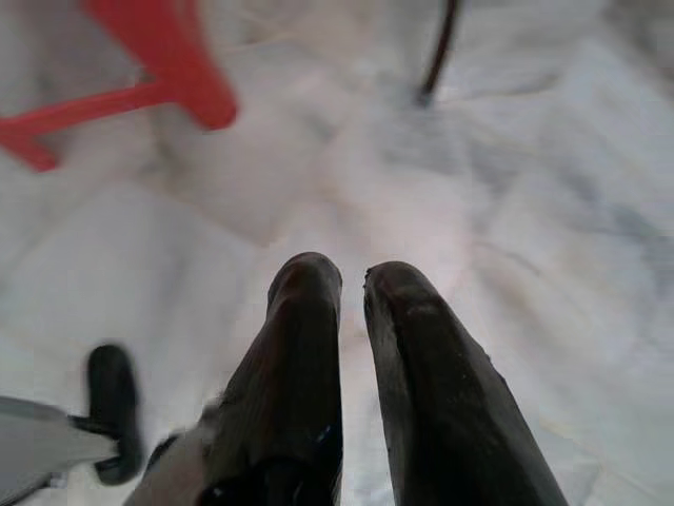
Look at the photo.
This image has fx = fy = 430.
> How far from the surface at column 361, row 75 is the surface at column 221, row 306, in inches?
16.7 in.
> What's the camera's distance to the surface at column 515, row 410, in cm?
6.5 cm.
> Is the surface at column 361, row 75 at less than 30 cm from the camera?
No.
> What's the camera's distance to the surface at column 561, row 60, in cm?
80.8 cm.
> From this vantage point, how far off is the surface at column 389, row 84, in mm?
680 mm.
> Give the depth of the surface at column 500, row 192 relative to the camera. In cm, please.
68.1 cm.
